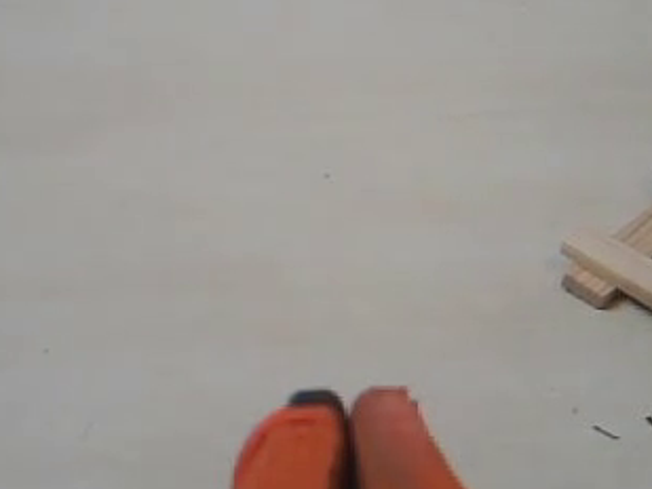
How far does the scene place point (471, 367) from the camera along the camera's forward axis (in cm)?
37.7

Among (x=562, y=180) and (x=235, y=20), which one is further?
(x=235, y=20)

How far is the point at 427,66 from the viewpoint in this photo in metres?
0.550

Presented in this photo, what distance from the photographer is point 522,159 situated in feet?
1.587

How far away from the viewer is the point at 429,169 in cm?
47.4

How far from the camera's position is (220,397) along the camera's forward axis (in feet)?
1.184

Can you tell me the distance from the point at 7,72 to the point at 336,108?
167 mm

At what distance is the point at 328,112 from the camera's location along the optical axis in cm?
50.9

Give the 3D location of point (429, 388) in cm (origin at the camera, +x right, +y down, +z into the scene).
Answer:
(3.6, 5.1, 36.8)

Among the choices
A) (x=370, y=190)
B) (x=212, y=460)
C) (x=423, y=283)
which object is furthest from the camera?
(x=370, y=190)

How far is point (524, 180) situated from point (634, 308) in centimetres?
9.0

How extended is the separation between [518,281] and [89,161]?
0.198 meters

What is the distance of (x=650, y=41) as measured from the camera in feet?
1.925

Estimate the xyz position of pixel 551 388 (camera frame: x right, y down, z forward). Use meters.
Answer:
(0.080, 0.051, 0.371)

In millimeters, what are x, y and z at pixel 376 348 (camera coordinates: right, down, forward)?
(19, 38, 382)

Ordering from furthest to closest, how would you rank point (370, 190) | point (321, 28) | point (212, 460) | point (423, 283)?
point (321, 28) → point (370, 190) → point (423, 283) → point (212, 460)

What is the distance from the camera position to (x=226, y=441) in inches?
13.64

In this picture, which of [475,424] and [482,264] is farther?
[482,264]

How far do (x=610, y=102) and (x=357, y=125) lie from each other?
0.442 feet

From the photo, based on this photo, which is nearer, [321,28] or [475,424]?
[475,424]

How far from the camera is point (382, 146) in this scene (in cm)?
48.8

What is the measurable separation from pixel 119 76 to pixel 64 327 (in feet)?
0.604

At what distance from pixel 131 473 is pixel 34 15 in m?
0.327
